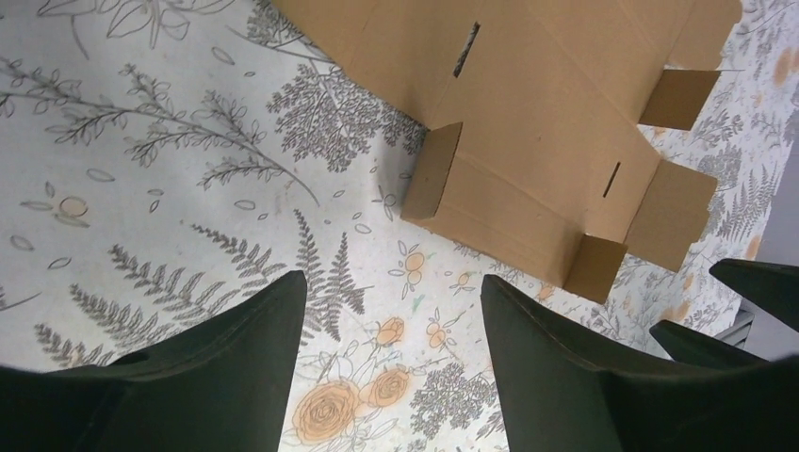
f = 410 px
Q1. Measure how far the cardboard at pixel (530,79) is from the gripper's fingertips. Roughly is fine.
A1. Approx. 163 millimetres.

